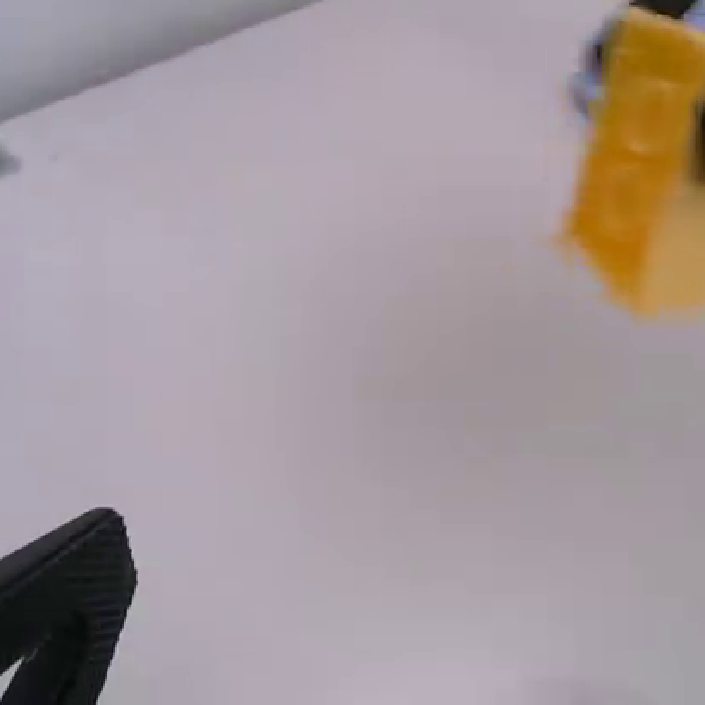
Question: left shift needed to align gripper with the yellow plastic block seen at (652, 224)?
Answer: no

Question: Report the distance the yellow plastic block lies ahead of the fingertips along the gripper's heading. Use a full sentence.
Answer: The yellow plastic block lies ahead of the gripper tips, along the gripper axis, by 3.5 cm.

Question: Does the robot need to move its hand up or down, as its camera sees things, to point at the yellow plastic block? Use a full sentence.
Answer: In the wrist camera image, pointing straight at the yellow plastic block requires the gripper to move up.

